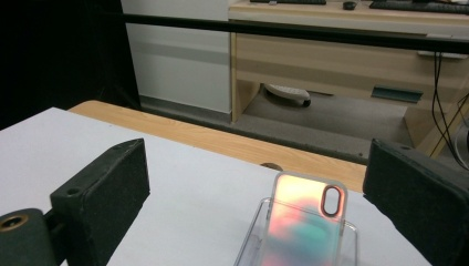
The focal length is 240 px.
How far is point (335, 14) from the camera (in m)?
1.126
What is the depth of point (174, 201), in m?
0.352
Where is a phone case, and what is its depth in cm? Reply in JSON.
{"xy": [306, 210], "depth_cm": 24.7}
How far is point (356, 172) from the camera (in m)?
0.426
